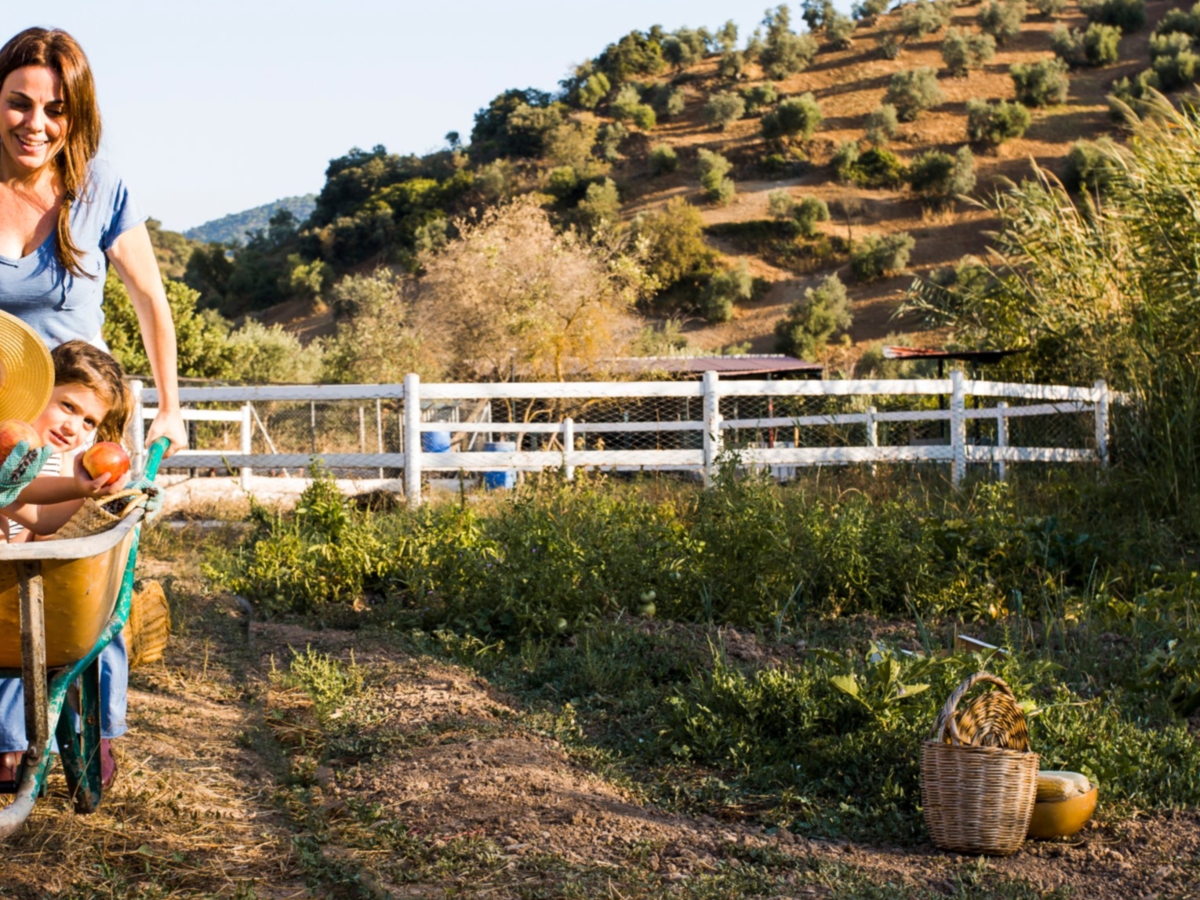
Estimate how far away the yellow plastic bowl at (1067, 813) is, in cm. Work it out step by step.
Endpoints: (1031, 820), (1095, 810)
Real size ~ 16.1 cm
Size in pixels = sqrt((1095 - 1031)**2 + (820 - 810)**2) = 65 px
Focal length ~ 1350 px
Distance from the camera = focal length * real size / size in pixels = 1350 * 16.1 / 65 = 334.4 cm
